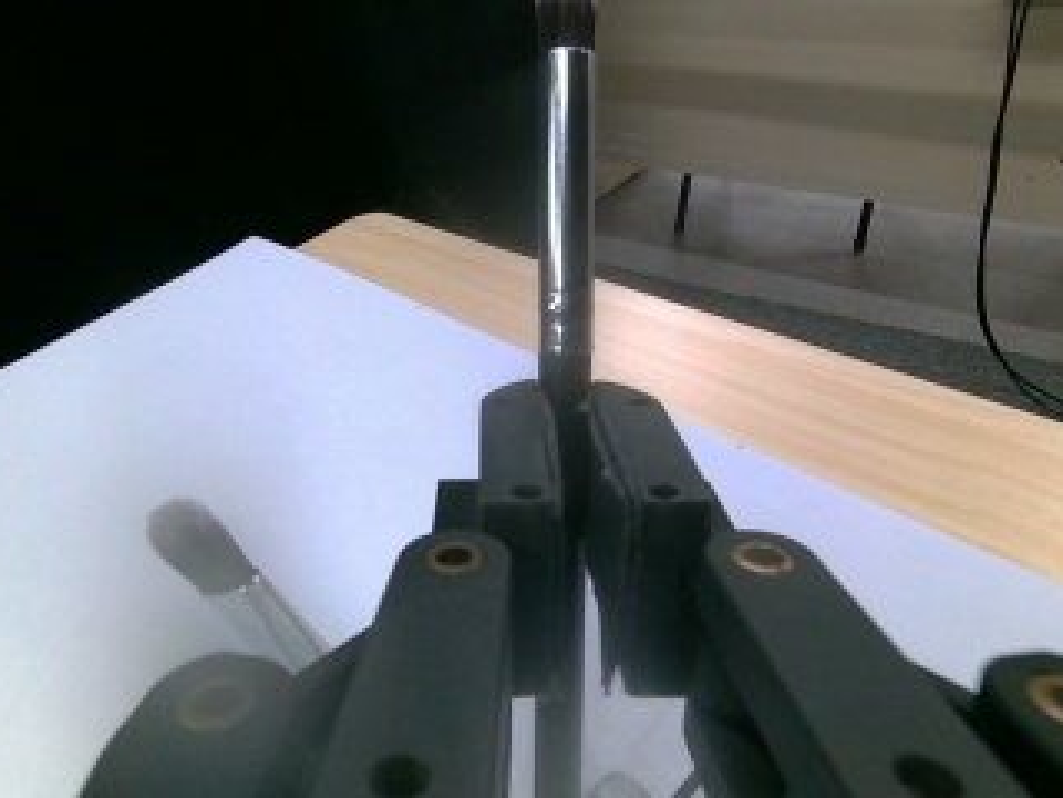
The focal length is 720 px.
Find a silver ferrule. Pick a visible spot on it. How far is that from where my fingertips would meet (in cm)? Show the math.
Where the fingertips would meet: pixel (557, 439), depth ≈ 11.2 cm
Silver ferrule: pixel (566, 224), depth ≈ 8.4 cm
Ahead = object depth - fingertip depth = 8.4 - 11.2 = -2.8 cm
Right of the fingertips ≈ -0.1 cm
Down from the fingertips ≈ -2.7 cm
Straight-line distance = √(ahead² + right² + down²) = √((-2.8)² + (-0.1)² + (-2.7)²) = 3.9 cm
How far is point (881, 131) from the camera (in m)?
1.21
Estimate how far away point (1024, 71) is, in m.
1.04
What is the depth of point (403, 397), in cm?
34.8
